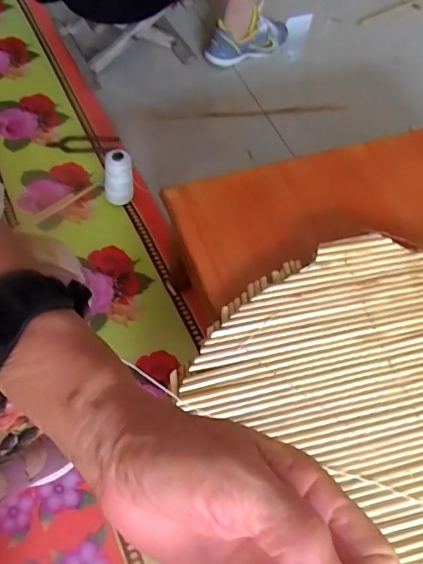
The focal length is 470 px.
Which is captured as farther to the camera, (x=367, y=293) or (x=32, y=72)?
(x=32, y=72)

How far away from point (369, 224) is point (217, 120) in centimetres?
55.2

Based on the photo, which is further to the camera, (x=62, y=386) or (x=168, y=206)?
(x=168, y=206)

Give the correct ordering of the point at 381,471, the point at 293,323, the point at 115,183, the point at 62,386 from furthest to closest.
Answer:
the point at 115,183, the point at 293,323, the point at 381,471, the point at 62,386

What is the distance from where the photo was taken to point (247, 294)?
0.566 metres

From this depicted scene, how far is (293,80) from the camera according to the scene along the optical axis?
119.9 centimetres

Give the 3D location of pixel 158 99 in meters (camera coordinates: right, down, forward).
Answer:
(-0.123, -0.421, 1.066)

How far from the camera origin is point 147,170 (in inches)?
45.65

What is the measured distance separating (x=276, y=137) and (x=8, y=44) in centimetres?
63.4

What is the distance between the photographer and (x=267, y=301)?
552 mm

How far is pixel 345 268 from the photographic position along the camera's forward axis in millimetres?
577

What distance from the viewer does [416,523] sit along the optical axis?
1.496 ft

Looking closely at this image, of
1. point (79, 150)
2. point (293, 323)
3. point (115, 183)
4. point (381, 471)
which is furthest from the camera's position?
point (79, 150)

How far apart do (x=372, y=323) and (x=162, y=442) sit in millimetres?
415

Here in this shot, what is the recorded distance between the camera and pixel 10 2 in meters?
1.011

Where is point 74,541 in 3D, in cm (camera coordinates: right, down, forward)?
(-18.4, 34.6, 61.0)

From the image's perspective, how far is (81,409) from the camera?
21.6 centimetres

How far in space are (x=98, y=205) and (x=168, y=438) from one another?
2.468 feet

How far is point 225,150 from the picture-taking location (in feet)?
3.755

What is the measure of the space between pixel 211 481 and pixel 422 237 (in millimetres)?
578

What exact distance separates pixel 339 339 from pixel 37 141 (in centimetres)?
70.6

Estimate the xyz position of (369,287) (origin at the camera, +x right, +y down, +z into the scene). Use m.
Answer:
(0.185, 0.006, 0.570)
